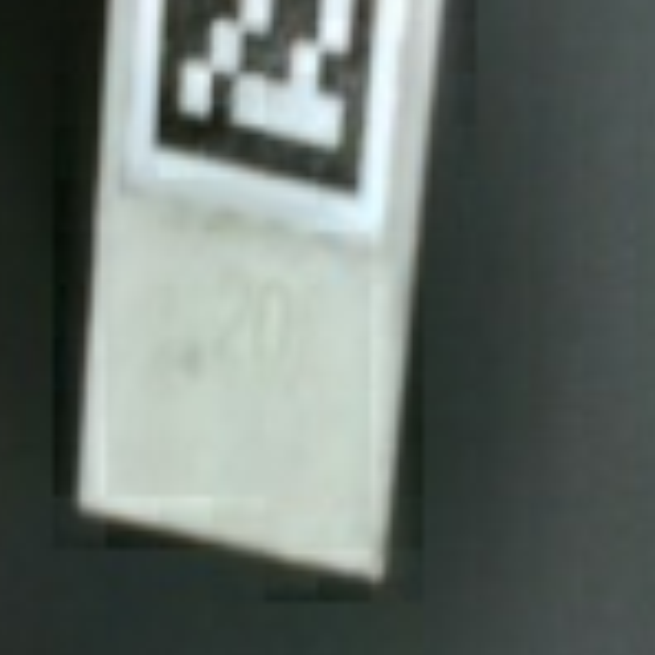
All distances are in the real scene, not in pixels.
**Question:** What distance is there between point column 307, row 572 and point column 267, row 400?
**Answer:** ~3.6 cm.

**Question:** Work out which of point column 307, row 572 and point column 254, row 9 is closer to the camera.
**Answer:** Point column 254, row 9.

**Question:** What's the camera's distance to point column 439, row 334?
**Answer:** ~13.4 cm.

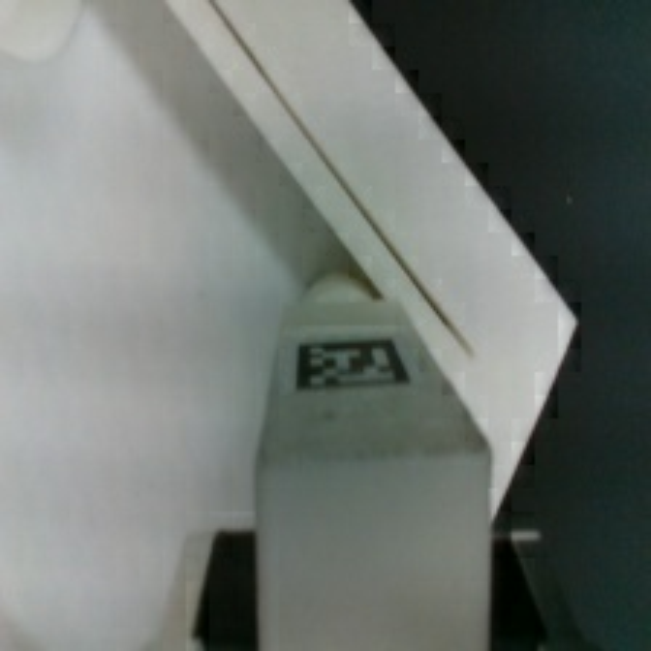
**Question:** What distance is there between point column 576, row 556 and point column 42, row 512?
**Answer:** ~18.0 cm.

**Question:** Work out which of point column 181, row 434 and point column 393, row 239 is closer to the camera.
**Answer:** Point column 393, row 239.

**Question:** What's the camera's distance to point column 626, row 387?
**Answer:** ~15.4 cm.

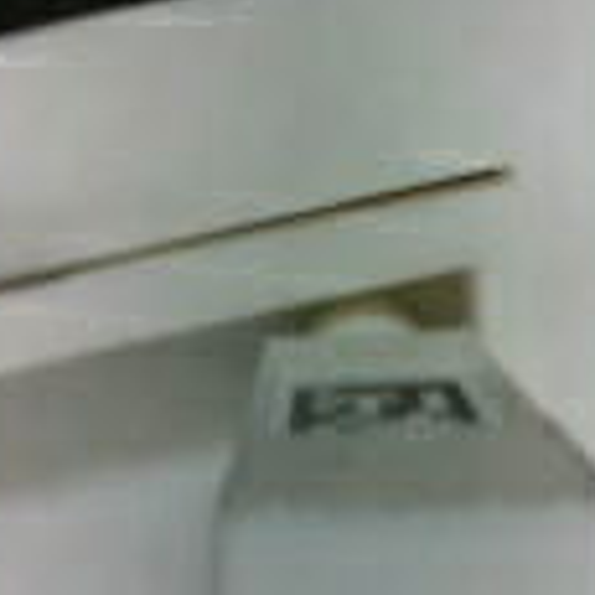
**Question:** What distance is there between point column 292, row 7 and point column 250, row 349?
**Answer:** ~4.3 cm.

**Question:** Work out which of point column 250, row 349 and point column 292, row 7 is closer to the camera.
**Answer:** Point column 292, row 7.

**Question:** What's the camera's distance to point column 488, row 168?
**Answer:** ~11.9 cm.

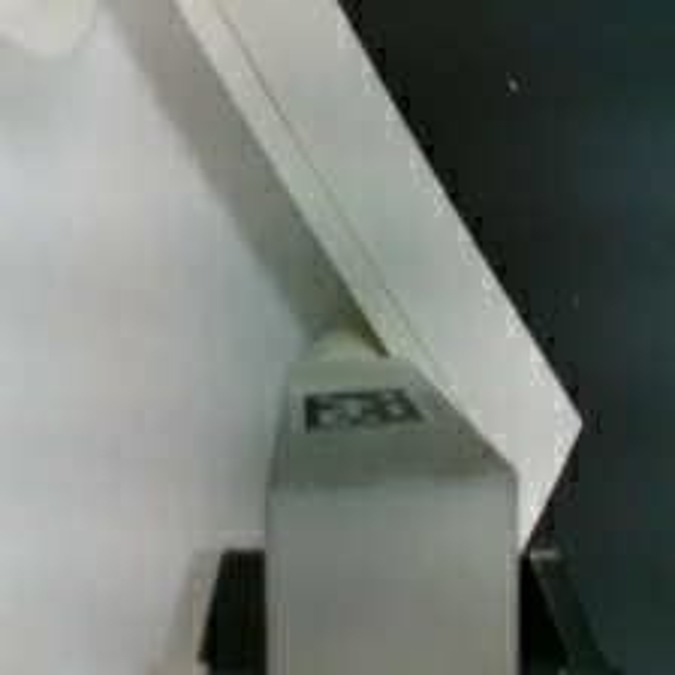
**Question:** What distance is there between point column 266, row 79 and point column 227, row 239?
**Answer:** ~3.8 cm.

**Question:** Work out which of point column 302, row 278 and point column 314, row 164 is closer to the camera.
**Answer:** Point column 314, row 164.

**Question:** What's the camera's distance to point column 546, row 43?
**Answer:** ~15.0 cm.

